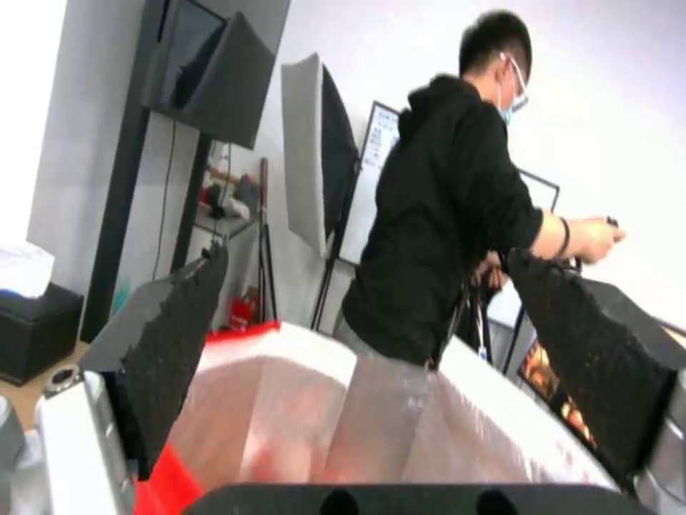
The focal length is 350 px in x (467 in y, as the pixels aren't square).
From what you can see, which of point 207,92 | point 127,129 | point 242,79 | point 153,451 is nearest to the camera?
point 153,451

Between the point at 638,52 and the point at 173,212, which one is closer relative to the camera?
the point at 173,212

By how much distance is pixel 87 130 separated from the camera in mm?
794

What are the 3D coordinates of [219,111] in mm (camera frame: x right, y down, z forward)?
(-383, -345, 1094)

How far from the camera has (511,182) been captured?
2.606ft

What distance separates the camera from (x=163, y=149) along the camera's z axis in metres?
1.07

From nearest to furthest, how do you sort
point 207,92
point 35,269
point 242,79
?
point 35,269, point 207,92, point 242,79

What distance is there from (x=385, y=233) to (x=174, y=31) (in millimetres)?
623

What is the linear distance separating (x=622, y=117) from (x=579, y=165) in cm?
44.5

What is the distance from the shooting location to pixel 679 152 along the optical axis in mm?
2818

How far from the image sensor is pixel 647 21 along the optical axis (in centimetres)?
273.5

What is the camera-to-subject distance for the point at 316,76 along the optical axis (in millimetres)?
1404

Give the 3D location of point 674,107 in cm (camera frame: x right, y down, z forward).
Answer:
(272.8, -92.1, 279.6)

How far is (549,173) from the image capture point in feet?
9.29

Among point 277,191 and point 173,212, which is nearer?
point 173,212

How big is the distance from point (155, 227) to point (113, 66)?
43.3cm

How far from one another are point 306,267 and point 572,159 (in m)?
2.28

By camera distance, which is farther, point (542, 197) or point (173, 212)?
point (542, 197)

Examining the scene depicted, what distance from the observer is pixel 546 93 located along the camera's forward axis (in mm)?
2758

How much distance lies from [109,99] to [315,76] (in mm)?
776

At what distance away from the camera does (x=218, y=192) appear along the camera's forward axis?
6.432 feet

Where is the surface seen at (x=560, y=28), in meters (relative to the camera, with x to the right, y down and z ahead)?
(1.744, -1.364, 2.720)

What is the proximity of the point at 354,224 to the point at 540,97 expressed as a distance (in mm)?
1685
